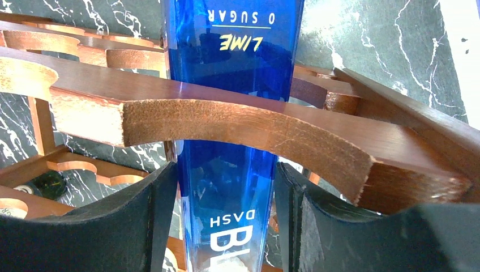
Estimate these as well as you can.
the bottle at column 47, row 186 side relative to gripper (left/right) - Left.
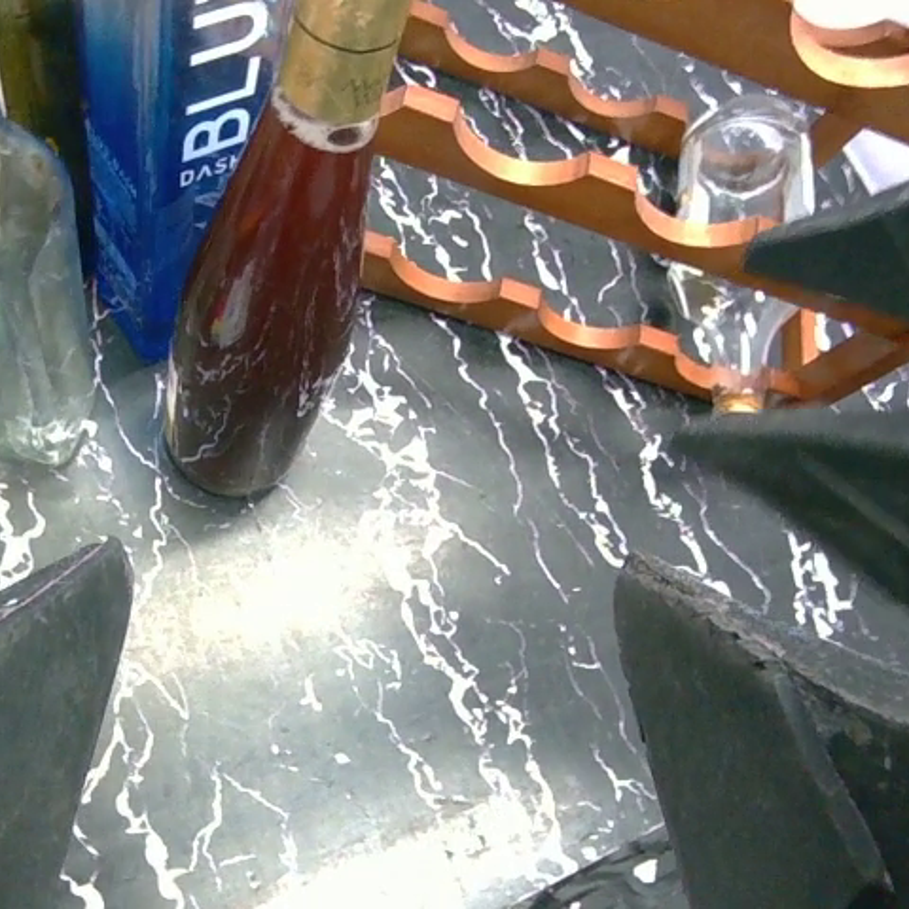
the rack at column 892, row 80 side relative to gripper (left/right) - Right.
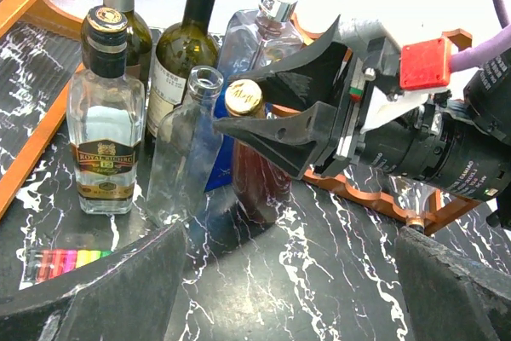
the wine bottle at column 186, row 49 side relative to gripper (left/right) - Left.
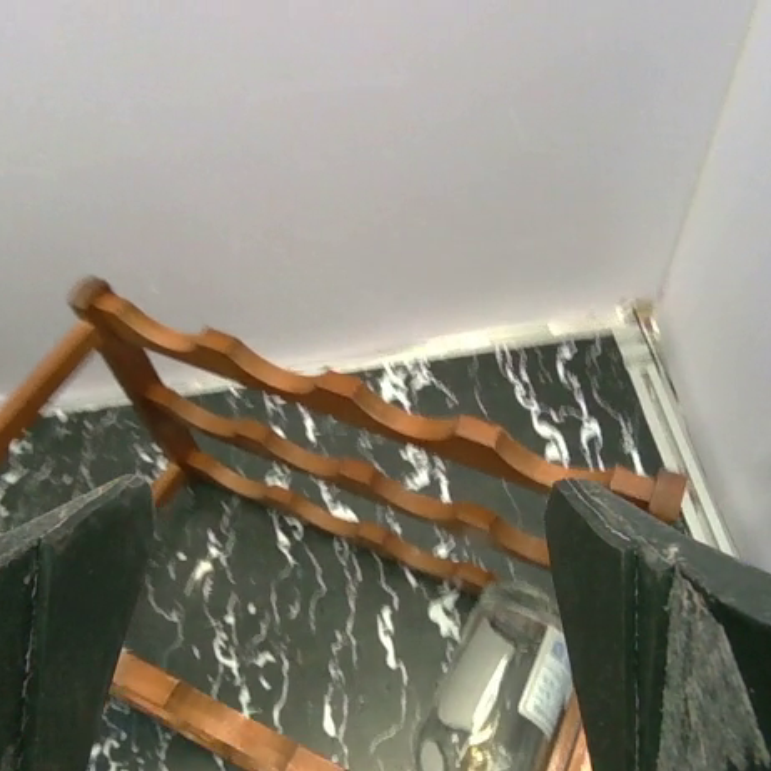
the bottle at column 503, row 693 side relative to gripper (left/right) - Right.
